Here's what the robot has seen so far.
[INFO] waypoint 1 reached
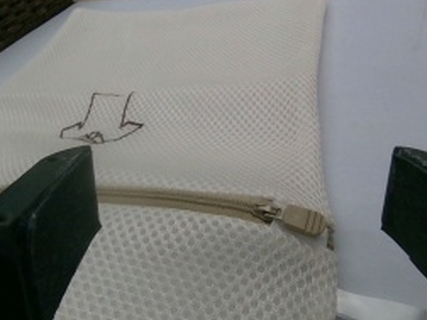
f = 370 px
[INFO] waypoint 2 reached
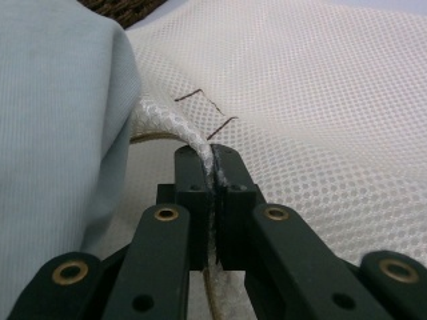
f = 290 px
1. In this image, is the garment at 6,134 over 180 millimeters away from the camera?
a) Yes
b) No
b
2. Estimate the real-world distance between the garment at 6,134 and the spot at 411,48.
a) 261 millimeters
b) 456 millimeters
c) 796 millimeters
a
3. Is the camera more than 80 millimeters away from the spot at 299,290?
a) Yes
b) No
b
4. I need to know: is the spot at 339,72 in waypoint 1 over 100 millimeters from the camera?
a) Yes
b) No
a
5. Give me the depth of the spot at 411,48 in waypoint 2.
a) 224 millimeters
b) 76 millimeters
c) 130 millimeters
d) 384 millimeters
a
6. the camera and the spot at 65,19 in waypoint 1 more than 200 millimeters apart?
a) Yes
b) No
a
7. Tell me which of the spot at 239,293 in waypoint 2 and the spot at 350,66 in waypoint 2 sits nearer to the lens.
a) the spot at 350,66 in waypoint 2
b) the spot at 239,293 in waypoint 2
b
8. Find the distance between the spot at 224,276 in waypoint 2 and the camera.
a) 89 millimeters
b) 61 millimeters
a
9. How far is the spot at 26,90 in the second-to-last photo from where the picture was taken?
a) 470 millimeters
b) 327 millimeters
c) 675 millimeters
b
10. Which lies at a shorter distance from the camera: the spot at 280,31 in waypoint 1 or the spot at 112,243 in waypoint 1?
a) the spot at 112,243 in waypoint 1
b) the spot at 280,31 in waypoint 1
a
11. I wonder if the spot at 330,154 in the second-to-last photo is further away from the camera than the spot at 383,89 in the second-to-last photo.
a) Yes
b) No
b
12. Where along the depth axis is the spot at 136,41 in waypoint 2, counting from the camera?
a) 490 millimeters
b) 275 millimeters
b
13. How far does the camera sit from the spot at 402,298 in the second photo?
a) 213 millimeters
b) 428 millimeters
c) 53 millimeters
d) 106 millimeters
c
